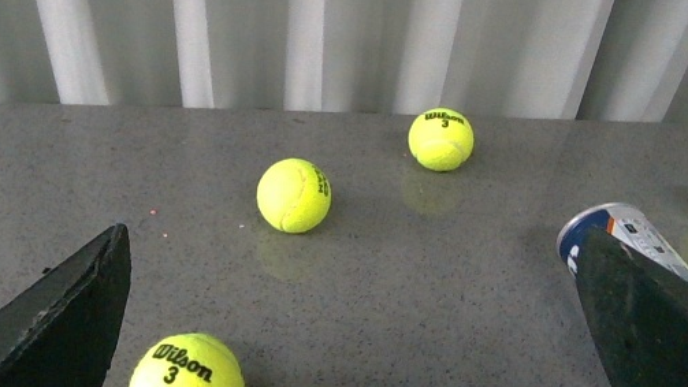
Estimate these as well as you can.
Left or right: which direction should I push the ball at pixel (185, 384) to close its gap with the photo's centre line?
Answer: right
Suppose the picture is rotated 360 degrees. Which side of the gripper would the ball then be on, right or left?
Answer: left
